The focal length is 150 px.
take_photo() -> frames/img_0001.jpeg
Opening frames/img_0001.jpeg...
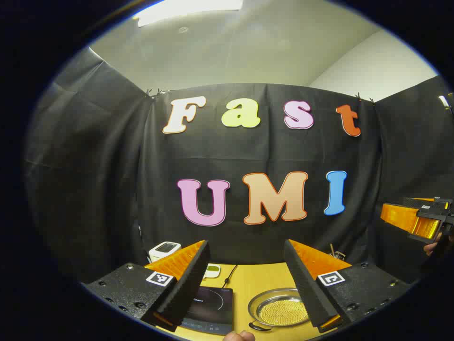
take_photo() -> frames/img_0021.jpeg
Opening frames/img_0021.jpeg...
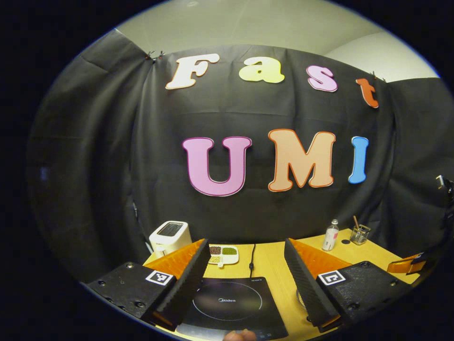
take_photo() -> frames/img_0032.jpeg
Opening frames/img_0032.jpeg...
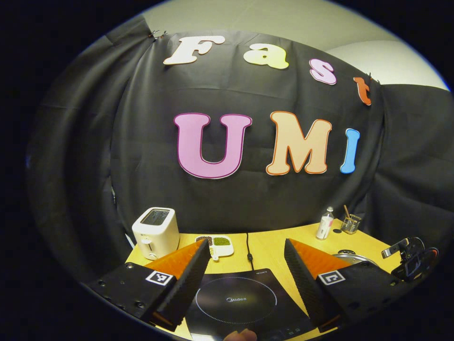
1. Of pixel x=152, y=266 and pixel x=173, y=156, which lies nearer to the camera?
pixel x=152, y=266
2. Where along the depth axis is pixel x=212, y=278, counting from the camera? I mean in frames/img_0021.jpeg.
about 38.7 cm
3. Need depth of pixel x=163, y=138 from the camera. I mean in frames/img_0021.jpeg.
about 66.0 cm
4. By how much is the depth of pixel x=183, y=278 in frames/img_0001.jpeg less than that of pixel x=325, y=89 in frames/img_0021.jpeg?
48.0 cm
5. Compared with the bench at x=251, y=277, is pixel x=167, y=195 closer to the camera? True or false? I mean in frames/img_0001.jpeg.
false
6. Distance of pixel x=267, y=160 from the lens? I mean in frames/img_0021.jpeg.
about 62.2 cm
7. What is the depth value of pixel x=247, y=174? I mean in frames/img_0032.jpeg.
about 60.6 cm
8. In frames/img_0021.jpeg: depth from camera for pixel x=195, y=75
about 62.0 cm
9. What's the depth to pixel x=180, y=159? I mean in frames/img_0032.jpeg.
about 57.5 cm
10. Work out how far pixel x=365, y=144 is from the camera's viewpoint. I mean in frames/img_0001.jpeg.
about 66.1 cm
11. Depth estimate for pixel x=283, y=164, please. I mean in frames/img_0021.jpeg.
about 60.6 cm
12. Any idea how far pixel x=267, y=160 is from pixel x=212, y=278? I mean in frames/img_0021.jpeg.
about 56.8 cm
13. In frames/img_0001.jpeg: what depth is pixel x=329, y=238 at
about 67.2 cm
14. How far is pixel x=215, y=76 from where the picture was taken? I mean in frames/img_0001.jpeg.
about 137.4 cm
